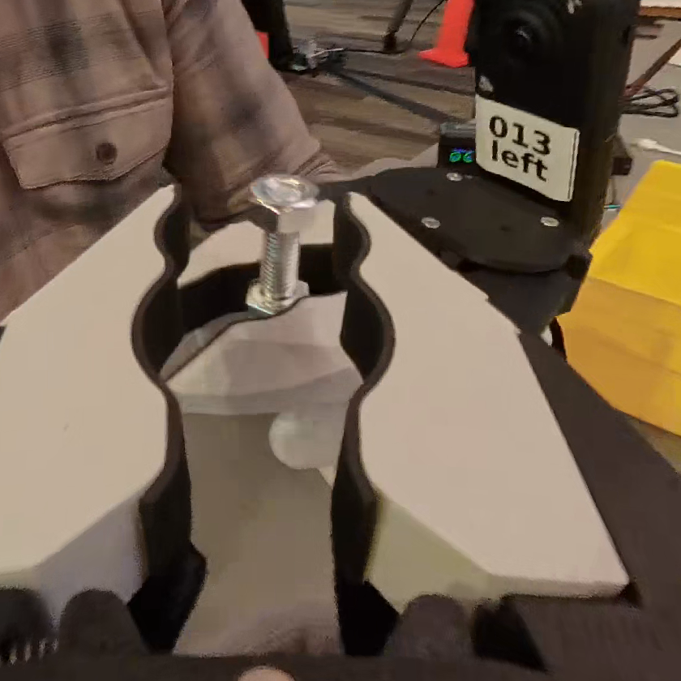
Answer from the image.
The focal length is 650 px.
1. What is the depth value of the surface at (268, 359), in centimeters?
Roughly 15.7 cm
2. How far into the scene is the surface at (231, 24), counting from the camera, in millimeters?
Roughly 434 mm
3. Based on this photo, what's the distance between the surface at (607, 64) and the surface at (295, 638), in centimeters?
Roughly 28.7 cm
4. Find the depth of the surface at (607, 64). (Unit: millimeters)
Roughly 191 mm
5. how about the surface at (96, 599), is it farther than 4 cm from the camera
Yes
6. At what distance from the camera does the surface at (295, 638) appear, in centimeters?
Roughly 34.0 cm
